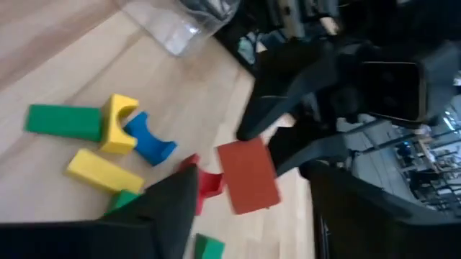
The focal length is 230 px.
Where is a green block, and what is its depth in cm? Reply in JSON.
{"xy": [69, 121], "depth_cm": 23.3}
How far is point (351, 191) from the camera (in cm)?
7.6
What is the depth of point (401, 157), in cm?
450.6
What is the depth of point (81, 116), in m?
0.24
